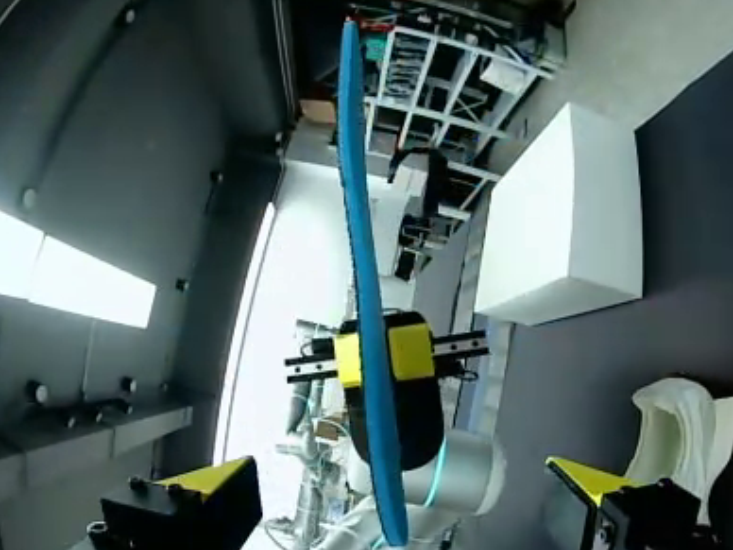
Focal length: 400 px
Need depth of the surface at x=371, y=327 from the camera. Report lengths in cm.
14 centimeters.

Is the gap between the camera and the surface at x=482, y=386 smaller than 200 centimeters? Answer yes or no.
Yes.

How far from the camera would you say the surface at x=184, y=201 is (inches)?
168 inches.

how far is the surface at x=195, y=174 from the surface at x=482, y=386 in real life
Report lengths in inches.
171 inches.

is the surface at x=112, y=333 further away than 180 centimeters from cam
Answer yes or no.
Yes.

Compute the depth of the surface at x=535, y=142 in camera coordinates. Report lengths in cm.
67 centimeters.

